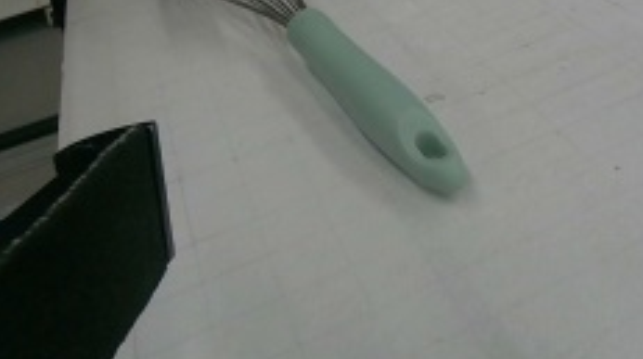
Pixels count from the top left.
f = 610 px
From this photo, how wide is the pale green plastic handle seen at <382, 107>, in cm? 2.4 cm
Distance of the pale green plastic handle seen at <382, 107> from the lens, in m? 0.228 m
